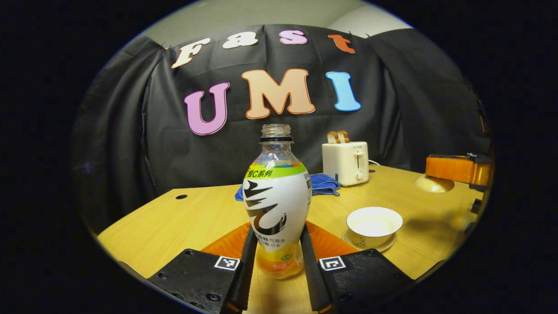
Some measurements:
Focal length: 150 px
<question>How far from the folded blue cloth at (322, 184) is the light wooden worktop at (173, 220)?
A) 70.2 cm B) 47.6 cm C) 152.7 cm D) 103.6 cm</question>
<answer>B</answer>
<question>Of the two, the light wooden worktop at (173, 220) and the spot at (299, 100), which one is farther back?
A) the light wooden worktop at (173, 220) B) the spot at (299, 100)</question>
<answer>B</answer>
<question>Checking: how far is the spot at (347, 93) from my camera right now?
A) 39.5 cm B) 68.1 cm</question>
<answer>B</answer>
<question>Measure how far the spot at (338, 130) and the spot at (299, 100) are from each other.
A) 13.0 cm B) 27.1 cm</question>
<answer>B</answer>
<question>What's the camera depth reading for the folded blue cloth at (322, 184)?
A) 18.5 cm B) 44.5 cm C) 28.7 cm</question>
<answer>B</answer>
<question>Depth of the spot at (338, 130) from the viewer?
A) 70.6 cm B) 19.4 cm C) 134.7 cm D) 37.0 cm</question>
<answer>A</answer>
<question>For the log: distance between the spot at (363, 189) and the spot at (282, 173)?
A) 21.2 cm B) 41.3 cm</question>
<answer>B</answer>
